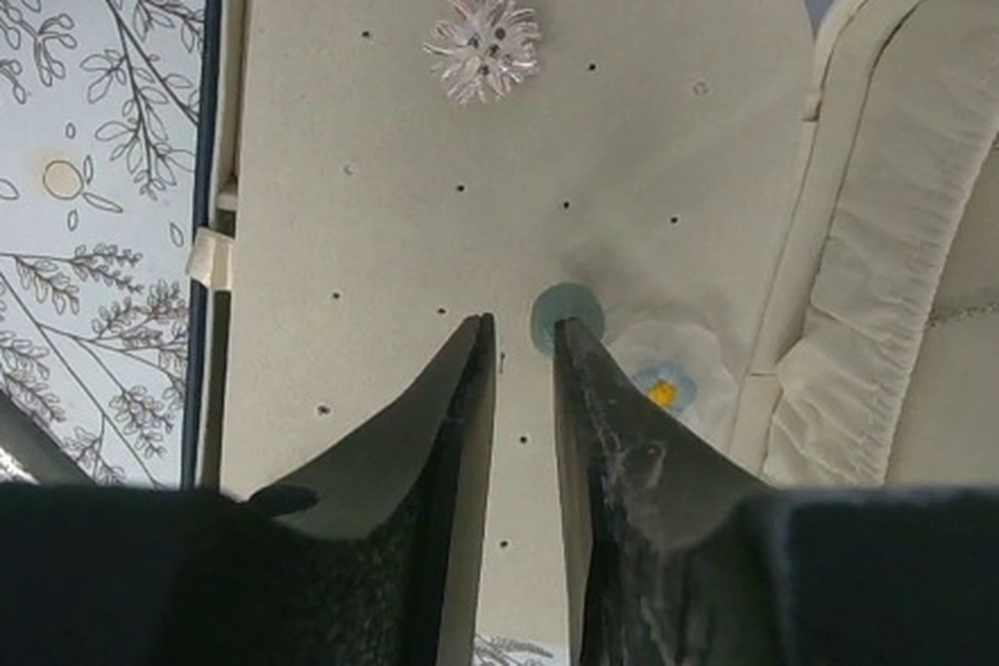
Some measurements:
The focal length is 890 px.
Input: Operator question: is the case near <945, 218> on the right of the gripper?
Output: yes
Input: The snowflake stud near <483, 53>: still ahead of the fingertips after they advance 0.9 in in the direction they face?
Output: yes
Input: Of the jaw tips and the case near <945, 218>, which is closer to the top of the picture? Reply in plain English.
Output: The case near <945, 218> is closer to the top edge than the jaw tips.
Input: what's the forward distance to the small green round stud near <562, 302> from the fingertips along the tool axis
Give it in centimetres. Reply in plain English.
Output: In the pointing direction, the distance still to close between the jaws and the small green round stud near <562, 302> is 1.3 cm.
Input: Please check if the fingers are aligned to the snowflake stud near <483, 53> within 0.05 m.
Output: yes
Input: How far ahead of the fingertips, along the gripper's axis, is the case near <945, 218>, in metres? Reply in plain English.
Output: The approach depth from the fingertips to the case near <945, 218> is about 0.013 m.
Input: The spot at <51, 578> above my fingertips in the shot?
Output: No.
